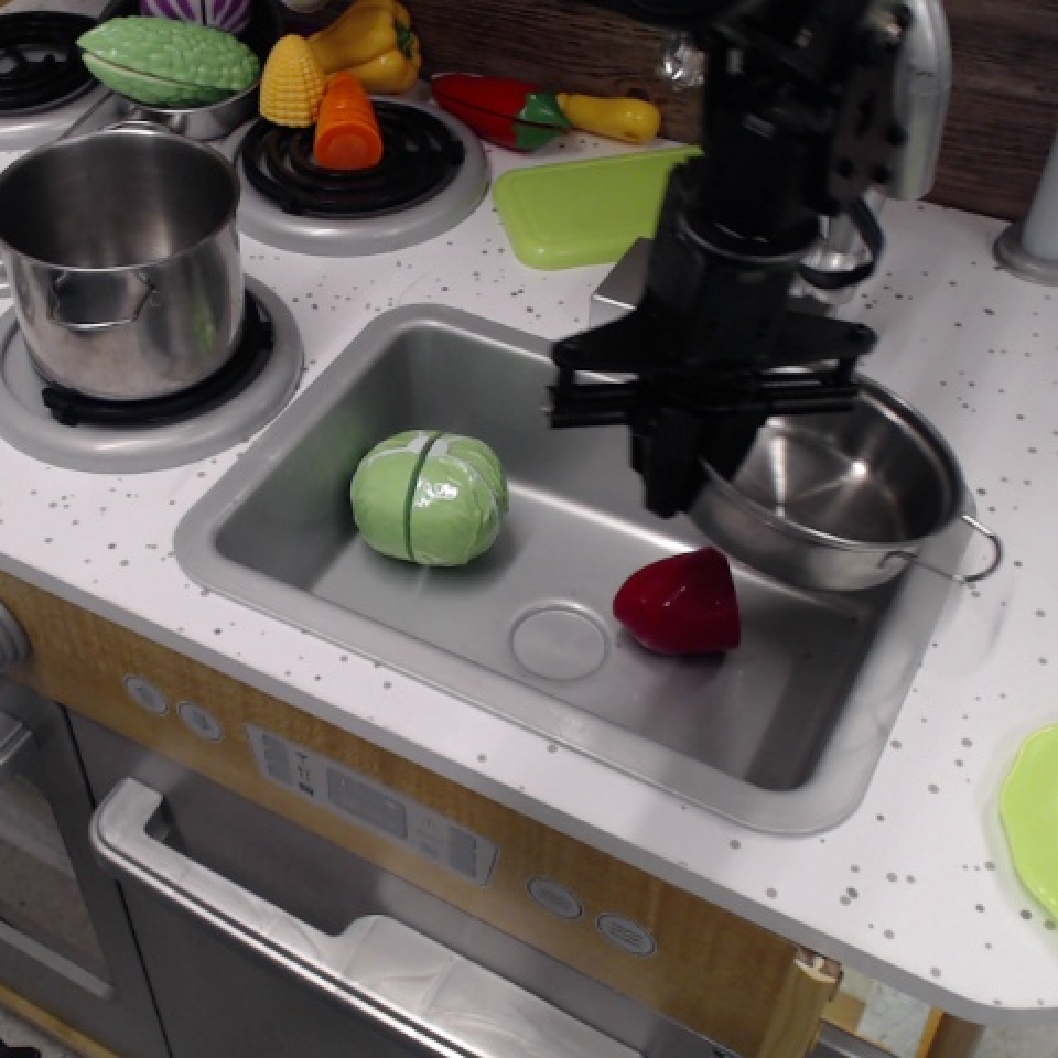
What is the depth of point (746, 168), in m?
0.37
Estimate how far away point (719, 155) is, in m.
0.37
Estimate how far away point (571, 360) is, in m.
0.41
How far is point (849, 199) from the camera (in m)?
0.38
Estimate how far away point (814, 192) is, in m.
0.37
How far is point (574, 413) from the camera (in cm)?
42.5
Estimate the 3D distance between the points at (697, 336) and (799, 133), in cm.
6.9
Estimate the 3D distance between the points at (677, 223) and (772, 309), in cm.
3.9
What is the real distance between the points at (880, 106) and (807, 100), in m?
0.02
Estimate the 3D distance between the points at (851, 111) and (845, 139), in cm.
0.9
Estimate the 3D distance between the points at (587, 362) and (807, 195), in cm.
7.9
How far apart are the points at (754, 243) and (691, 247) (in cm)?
2.5
